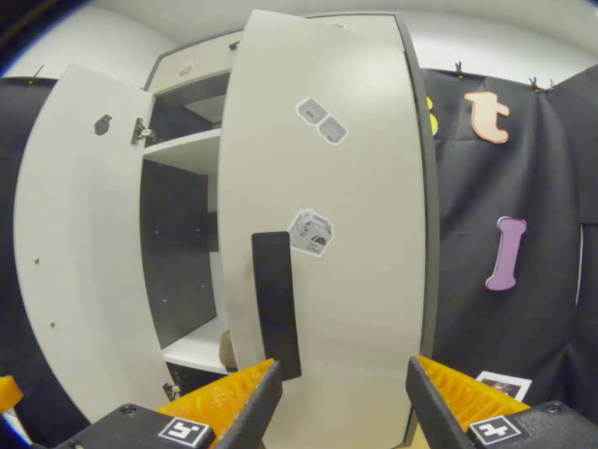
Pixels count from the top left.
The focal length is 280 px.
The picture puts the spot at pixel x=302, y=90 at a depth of 29.2 cm.
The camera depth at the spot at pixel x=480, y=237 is 75.4 cm.
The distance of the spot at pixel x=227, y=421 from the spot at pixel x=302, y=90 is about 34.9 cm.
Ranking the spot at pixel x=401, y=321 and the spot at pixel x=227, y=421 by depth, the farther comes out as the spot at pixel x=401, y=321.
